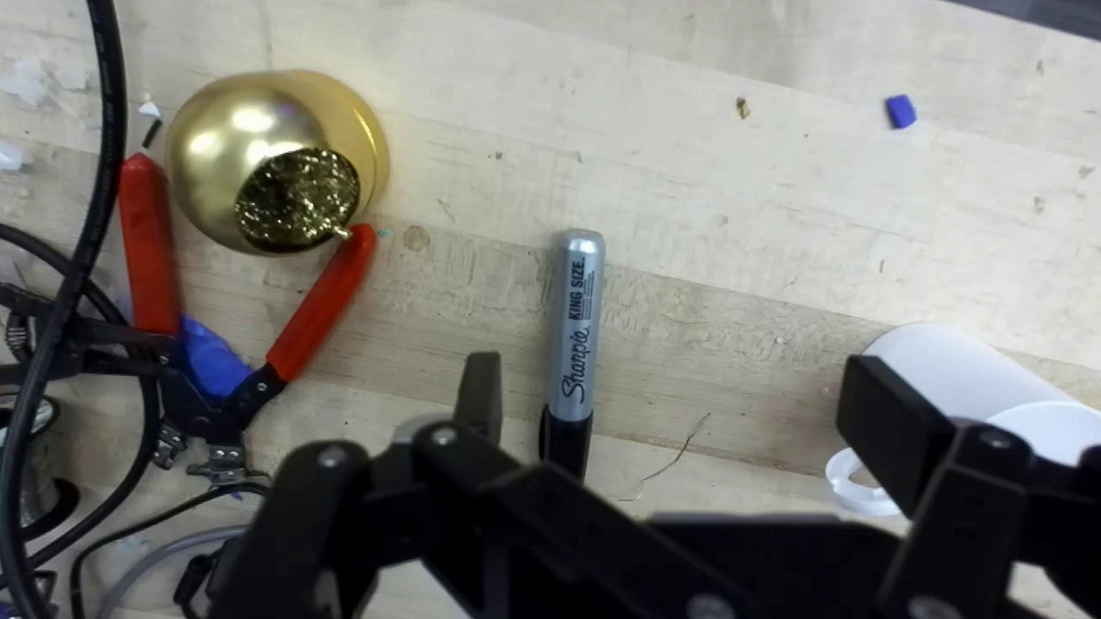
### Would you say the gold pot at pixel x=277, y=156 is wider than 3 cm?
Yep.

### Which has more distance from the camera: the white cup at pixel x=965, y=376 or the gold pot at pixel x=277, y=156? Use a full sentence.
Looking at the gold pot at pixel x=277, y=156 and the white cup at pixel x=965, y=376, the one further back is the white cup.

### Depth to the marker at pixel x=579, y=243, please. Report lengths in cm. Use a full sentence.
The marker at pixel x=579, y=243 lies at roughly 27.1 cm from the camera.

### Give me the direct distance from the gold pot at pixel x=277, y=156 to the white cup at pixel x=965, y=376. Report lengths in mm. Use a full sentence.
The direct distance between the gold pot at pixel x=277, y=156 and the white cup at pixel x=965, y=376 works out to 272 mm.

